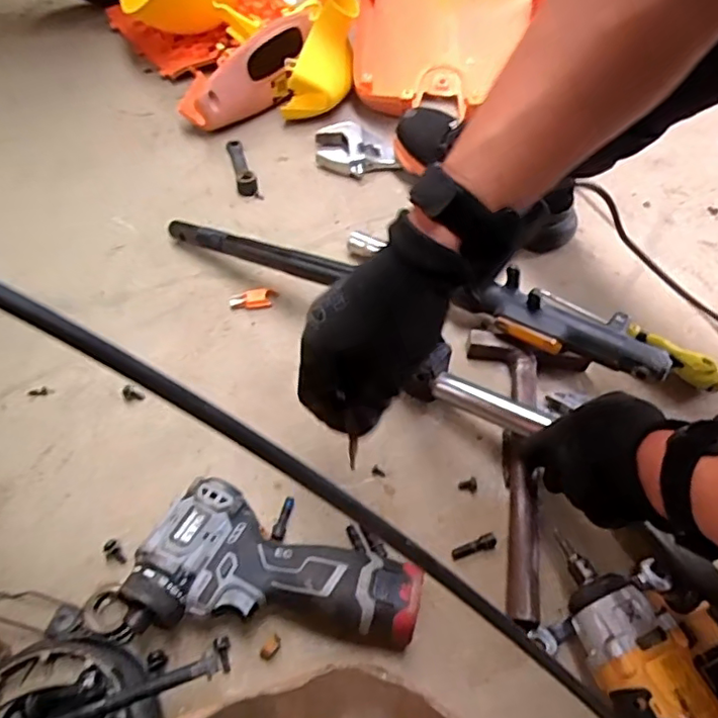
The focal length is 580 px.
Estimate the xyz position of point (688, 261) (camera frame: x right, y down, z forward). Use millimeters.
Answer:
(405, -120, 709)

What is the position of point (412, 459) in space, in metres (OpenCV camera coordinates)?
(0.048, 0.090, 0.519)

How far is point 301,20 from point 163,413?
2.081ft

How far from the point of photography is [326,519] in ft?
1.567

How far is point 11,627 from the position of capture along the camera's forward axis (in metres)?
0.423

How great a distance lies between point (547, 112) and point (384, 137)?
58.6cm

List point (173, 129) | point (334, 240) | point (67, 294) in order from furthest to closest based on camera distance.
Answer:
point (173, 129) → point (334, 240) → point (67, 294)

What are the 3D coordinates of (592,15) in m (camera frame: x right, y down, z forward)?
(0.104, -0.153, 0.258)

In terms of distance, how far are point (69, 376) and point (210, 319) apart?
150mm

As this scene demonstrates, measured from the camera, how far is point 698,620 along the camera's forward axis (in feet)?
1.307

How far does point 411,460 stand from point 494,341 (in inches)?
6.07

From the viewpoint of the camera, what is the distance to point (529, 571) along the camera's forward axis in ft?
1.449

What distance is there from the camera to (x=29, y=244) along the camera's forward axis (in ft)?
2.193

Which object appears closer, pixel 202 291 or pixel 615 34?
pixel 615 34

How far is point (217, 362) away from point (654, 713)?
0.456 metres

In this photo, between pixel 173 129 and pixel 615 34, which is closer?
pixel 615 34

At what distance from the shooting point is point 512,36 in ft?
3.128

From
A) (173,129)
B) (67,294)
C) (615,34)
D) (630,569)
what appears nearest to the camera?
(615,34)

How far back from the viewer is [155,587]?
39.2cm

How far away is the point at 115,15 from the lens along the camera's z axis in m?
1.032

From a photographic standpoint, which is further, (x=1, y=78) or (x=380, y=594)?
(x=1, y=78)

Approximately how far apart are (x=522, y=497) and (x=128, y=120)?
0.782 m

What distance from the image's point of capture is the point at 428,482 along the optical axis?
1.654ft
